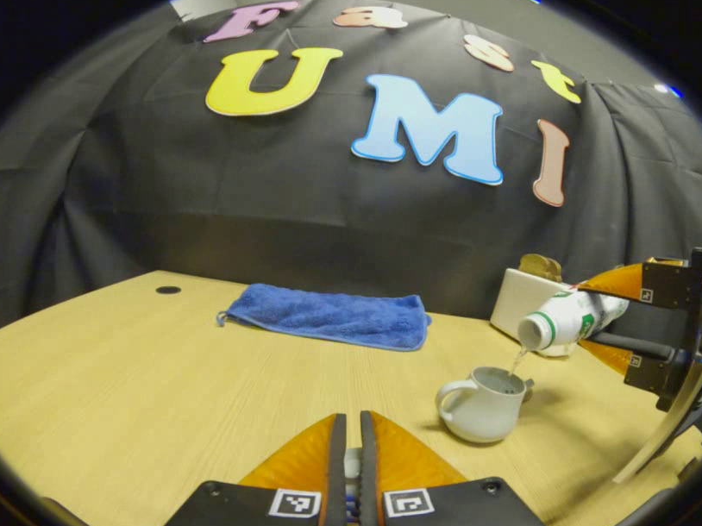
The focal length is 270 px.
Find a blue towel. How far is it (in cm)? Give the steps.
Position in the image: (372, 322)
Endpoints: (226, 309), (428, 324)
Apparent span = √((428 − 226)² + (324 − 309)²) = 203 px
Actual span ≈ 37.5 cm
Distance from the camera = focal length × actual span / apparent span = 270 × 37.5 / 203 = 49.9 cm
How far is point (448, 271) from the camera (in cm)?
66.0
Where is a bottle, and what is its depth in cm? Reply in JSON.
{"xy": [575, 313], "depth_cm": 23.1}
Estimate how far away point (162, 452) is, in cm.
14.9
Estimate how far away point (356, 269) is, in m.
0.663
